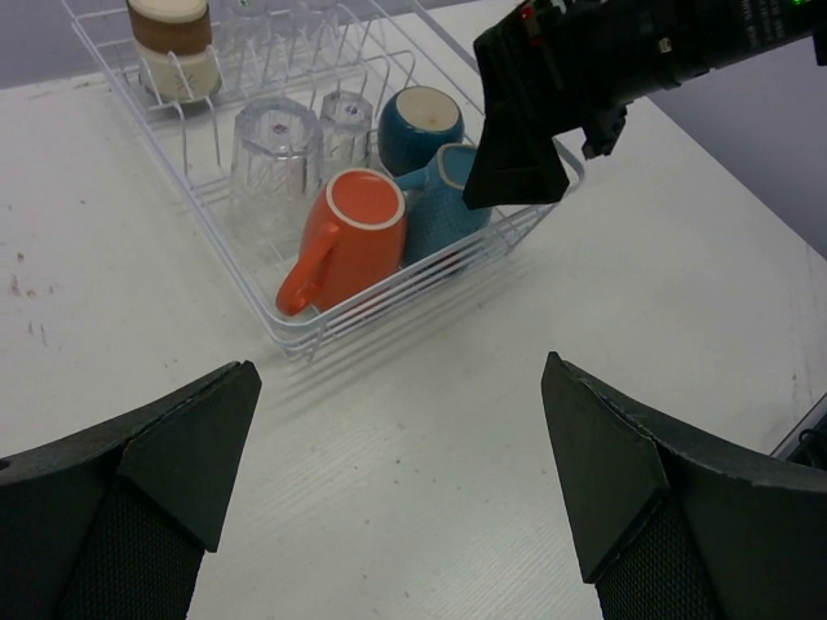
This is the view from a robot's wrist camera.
I need to line up with the blue mug @ (420, 119). How far sideways? Measure in inches. Lining my fingers up with the blue mug @ (420, 119) takes a sideways move of 0.4 inches to the right.
How far am I from the orange mug @ (354, 229), measured at the fingertips? Measure in inches. Measured from the fingertips, the orange mug @ (354, 229) is 8.3 inches away.
camera to the blue mug @ (420, 119) distance pls
Measure in inches. The blue mug @ (420, 119) sits 18.5 inches from the camera.
